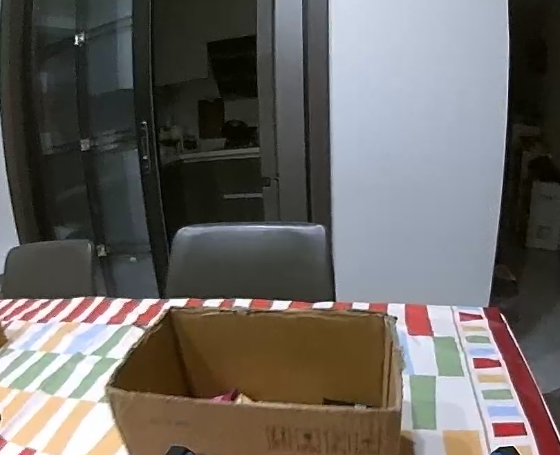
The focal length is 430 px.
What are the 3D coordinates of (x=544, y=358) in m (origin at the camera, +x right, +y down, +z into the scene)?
(1.245, 0.569, 1.660)

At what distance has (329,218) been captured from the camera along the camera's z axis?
150.0 centimetres

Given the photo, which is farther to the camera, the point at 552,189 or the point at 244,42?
the point at 244,42

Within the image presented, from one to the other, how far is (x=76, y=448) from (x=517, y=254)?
134.08 inches

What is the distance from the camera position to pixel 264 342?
1.364 feet

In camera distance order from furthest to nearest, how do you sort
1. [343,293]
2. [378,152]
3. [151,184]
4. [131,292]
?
[131,292]
[151,184]
[343,293]
[378,152]

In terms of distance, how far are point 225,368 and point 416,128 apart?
114.3 centimetres

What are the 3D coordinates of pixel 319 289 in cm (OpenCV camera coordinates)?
(7.9, 12.5, 85.5)

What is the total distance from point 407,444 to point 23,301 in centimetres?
95.0

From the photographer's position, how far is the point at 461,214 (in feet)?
4.51

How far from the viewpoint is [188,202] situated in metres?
3.77

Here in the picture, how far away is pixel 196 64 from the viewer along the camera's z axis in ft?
11.61

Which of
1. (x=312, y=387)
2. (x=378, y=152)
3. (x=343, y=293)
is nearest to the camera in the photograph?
(x=312, y=387)

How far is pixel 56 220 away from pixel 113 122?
60.3 centimetres

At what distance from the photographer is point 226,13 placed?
10.913 feet

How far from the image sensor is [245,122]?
12.363 ft

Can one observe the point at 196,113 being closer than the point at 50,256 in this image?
No

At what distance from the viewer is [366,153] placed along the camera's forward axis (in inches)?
55.30

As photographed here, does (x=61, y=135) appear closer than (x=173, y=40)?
Yes

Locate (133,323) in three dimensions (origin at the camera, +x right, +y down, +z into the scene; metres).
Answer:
(-0.275, 0.163, 0.743)

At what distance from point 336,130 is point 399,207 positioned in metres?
0.34

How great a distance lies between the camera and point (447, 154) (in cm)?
133.6

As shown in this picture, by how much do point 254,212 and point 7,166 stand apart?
85.88 inches
